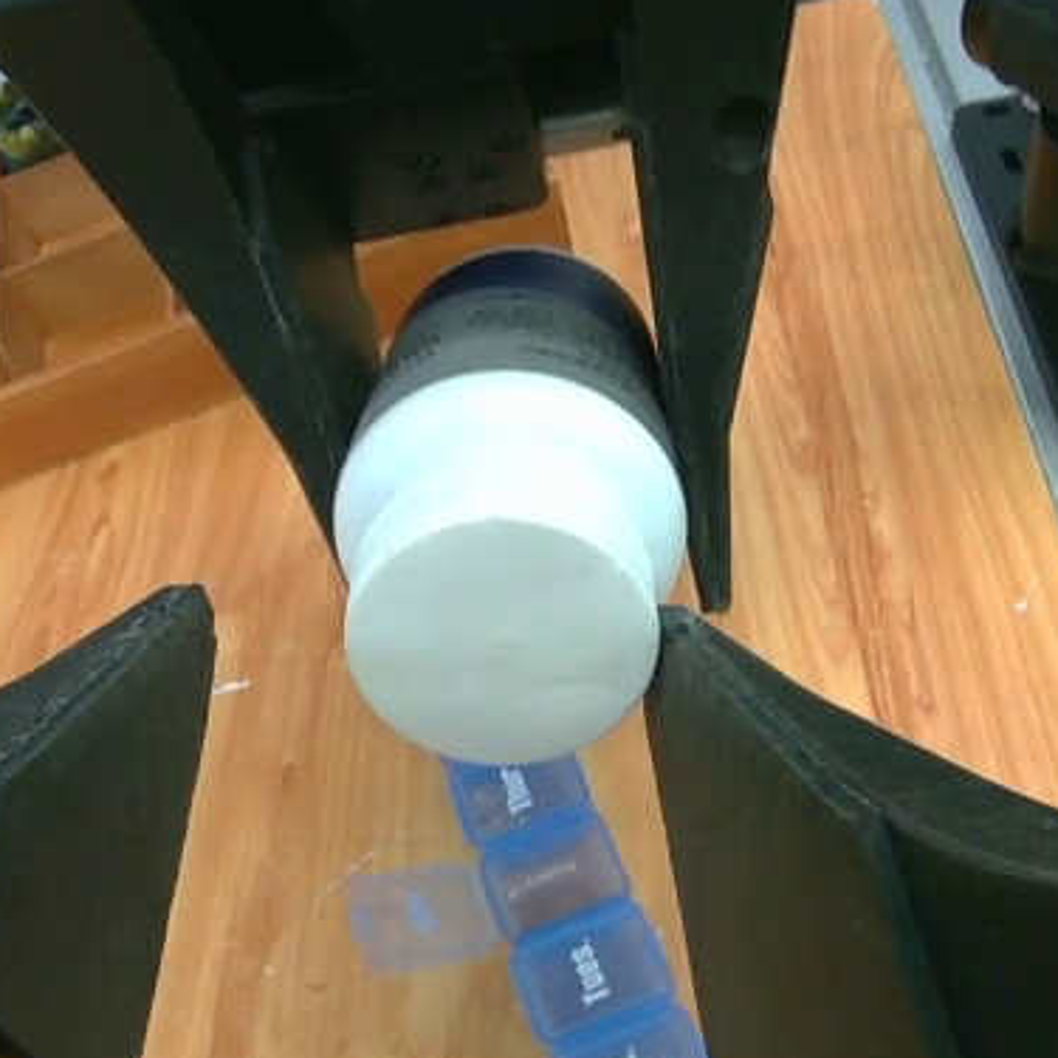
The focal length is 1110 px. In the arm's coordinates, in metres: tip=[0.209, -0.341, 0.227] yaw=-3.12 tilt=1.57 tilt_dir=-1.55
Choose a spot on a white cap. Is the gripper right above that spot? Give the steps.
White cap: pixel (503, 607)
Going straight down, the gripper lands at: (406, 615)
Offset right in the image ~ 0.016 m
Offset up in the image ~ -0.008 m
Image right, in the arm's axes = (cos(yaw), sin(yaw)) = (cos(-3.12), sin(-3.12)) = (-1.000, -0.022)
Image up, in the arm's axes = (-sin(yaw), cos(yaw)) = (0.022, -1.000)
Move = offset right * image right + offset up * image up = 0.016 * (-1.000, -0.022) + (-0.008) * (0.022, -1.000) = (-0.016, 0.008) m
New position = tip + move = (0.209, -0.341) + (-0.016, 0.008) = (0.193, -0.333) m
Length of the move = sqrt((-0.016)**2 + 0.008**2) = 0.018 m
Lined up (within 0.02 m)? 0.018 < 0.02, so yes
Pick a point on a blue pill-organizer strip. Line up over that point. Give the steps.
Blue pill-organizer strip: pixel (593, 974)
Going straight down, the gripper lands at: (406, 615)
Offset right in the image ~ -0.007 m (measured parallel to the ground, though from here the point appears right of the landing spot)
Offset up in the image ~ 0.006 m (measured parallel to the ground, though from here the point appears below the landing spot)
Image right, in the arm's axes = (cos(yaw), sin(yaw)) = (cos(-3.12), sin(-3.12)) = (-1.000, -0.022)
Image up, in the arm's axes = (-sin(yaw), cos(yaw)) = (0.022, -1.000)
Move = offset right * image right + offset up * image up = -0.007 * (-1.000, -0.022) + 0.006 * (0.022, -1.000) = (0.007, -0.006) m
New position = tip + move = (0.209, -0.341) + (0.007, -0.006) = (0.216, -0.347) m
Length of the move = sqrt(0.007**2 + (-0.006)**2) = 0.009 m
Lined up to begin with (within 0.02 m)? 0.009 < 0.02, so yes
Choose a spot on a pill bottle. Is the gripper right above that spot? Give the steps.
Pill bottle: pixel (512, 497)
Going straight down, the gripper lands at: (406, 615)
Offset right in the image ~ 0.020 m
Offset up in the image ~ 0.000 m
Image right, in the arm's axes = (cos(yaw), sin(yaw)) = (cos(-3.12), sin(-3.12)) = (-1.000, -0.022)
Image up, in the arm's axes = (-sin(yaw), cos(yaw)) = (0.022, -1.000)
Move = offset right * image right + offset up * image up = 0.020 * (-1.000, -0.022) + 0.000 * (0.022, -1.000) = (-0.020, 0.000) m
New position = tip + move = (0.209, -0.341) + (-0.020, 0.000) = (0.189, -0.341) m
Length of the move = sqrt((-0.020)**2 + 0.000**2) = 0.02000 m
Lined up (within 0.02 m)? 0.02000 >= 0.02, so no
